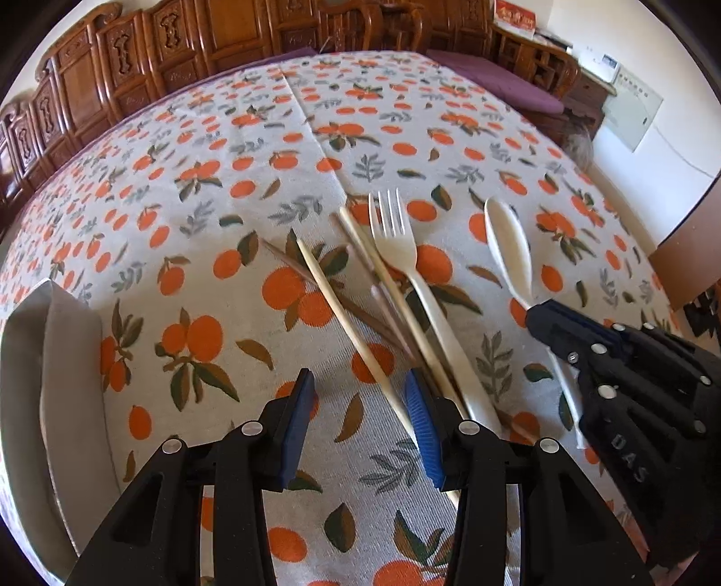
Estimate the distance that separates the point at [441, 293] and the point at [534, 455]. I need it in mm. Answer in JSON.
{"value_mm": 102}
Estimate the distance that separates the point at [244, 307] and the point at [216, 126]. I need it in mm. Answer in JSON.
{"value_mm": 249}
Estimate the distance that separates the point at [371, 197] and the point at [435, 162]. I need it in mm. Answer in JSON.
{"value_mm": 74}
Please report the distance between the lens and the point at [534, 455]. I need it in mm. Answer in JSON.
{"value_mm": 63}
Which is farther from the spot the photo was taken from, the point at [371, 197] or the point at [441, 293]? Answer in JSON.
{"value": "point at [371, 197]"}
